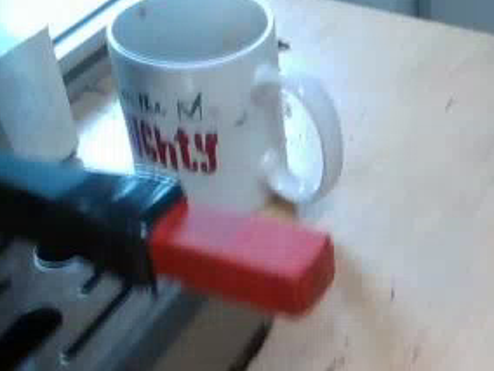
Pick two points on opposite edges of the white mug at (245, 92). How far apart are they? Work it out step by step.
Real span ≈ 9.7 cm
Edges: (127, 121), (311, 77)
Apparent span = sqrt((311 - 127)^2 + (121 - 77)^2) = 189 px
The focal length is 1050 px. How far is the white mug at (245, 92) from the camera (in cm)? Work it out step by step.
Depth = focal length * real span / apparent span = 1050 * 9.7 / 189 = 53.9 cm
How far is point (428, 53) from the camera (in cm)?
68.2
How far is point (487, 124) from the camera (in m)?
0.62
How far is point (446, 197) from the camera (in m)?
0.57
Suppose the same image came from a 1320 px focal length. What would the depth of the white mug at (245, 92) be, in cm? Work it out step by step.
Depth = focal length * real span / apparent span = 1320 * 9.7 / 189 = 67.7 cm
